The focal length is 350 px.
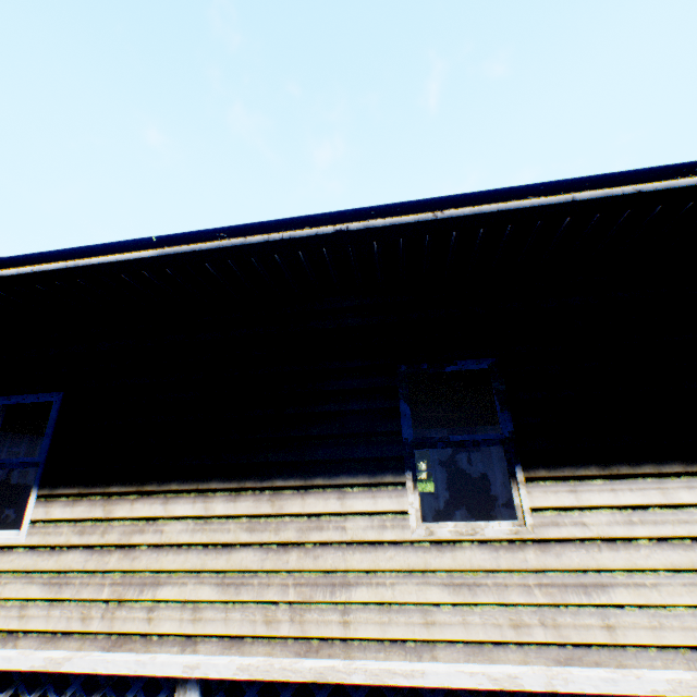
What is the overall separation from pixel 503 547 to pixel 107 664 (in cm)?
356

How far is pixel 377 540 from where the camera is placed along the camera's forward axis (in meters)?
3.12

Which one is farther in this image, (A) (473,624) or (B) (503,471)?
(B) (503,471)

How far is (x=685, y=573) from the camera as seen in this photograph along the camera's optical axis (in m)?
2.72

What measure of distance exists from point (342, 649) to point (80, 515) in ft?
9.64

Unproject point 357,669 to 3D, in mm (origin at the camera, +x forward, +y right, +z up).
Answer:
(2736, 73, -2518)

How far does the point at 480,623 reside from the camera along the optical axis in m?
2.81

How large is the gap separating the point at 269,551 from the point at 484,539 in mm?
1928

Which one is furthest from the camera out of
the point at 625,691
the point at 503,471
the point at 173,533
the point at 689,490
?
the point at 503,471

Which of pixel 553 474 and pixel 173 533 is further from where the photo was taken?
pixel 173 533

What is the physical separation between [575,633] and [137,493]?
411 cm

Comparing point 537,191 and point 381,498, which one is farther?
point 381,498

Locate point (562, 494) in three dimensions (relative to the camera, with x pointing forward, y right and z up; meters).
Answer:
(3.03, 1.86, -1.27)

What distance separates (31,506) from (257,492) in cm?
253

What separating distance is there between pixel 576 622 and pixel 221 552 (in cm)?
304

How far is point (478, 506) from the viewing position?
11.9m

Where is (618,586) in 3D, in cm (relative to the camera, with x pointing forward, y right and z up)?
(276, 213, -188)

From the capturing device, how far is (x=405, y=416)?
11.3 feet

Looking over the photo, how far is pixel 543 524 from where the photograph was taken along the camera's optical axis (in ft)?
9.77

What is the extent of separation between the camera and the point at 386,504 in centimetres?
322

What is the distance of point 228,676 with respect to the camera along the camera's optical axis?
285 cm

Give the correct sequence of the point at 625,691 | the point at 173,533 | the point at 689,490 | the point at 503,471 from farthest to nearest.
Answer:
the point at 503,471 → the point at 173,533 → the point at 689,490 → the point at 625,691

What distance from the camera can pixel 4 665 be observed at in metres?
3.13
